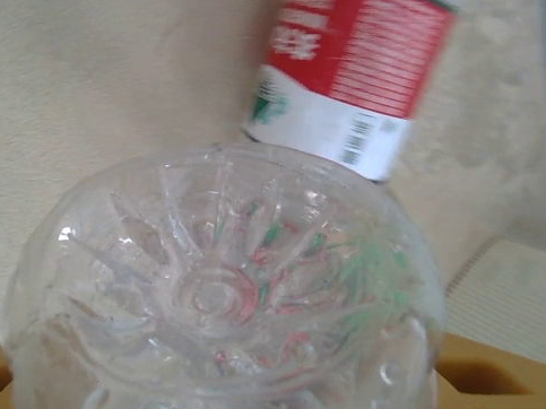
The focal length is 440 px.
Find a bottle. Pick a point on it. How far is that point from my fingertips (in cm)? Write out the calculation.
Where the fingertips would meet: pixel (221, 336), depth ≈ 9.4 cm
Bottle: pixel (366, 15), depth ≈ 14.1 cm
Forward = object depth - fingertip depth = 14.1 - 9.4 = 4.7 cm
Right of the fingertips ≈ 4.7 cm
Down from the fingertips ≈ -8.6 cm
Straight-line distance = √(forward² + right² + down²) = √(4.7² + 4.7² + (-8.6)²) = 10.9 cm
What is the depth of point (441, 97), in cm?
29.2
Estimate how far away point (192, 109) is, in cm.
18.5
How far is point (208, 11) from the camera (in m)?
0.174
